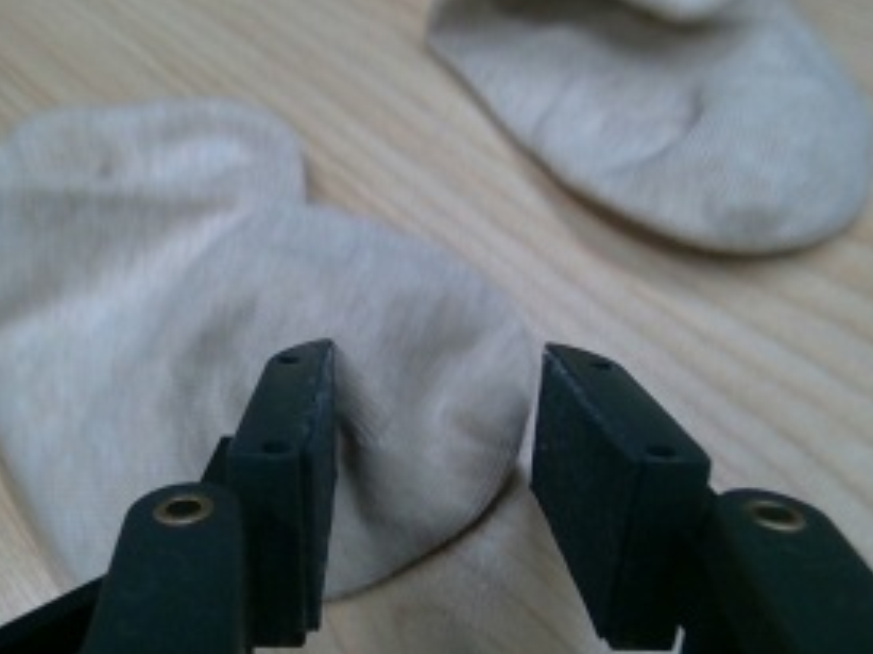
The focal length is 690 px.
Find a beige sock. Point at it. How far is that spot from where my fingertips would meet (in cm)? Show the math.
Where the fingertips would meet: pixel (435, 429), depth ≈ 11.2 cm
Beige sock: pixel (699, 122), depth ≈ 13.1 cm
Ahead = object depth - fingertip depth = 13.1 - 11.2 = 1.9 cm
Right of the fingertips ≈ 5.2 cm
Down from the fingertips ≈ -5.7 cm
Total distance = √(ahead² + right² + down²) = √(1.9² + 5.2² + (-5.7)²) = 7.9 cm
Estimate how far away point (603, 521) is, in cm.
7.6
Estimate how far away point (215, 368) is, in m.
0.104
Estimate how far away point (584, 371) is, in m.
0.089
